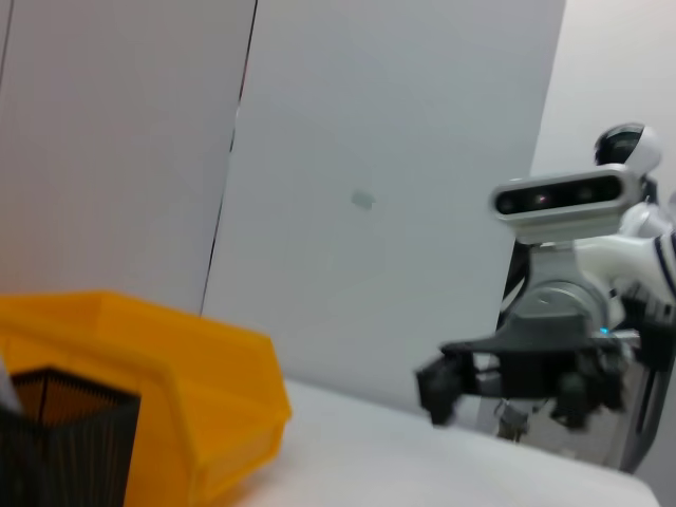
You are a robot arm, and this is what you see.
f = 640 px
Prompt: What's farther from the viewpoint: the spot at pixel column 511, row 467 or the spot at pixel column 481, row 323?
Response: the spot at pixel column 481, row 323

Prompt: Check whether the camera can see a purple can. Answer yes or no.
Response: no

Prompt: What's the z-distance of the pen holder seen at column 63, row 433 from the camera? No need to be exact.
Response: 12 inches

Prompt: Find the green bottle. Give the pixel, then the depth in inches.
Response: green bottle not found

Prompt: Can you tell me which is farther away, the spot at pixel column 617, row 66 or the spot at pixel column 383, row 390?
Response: the spot at pixel column 617, row 66

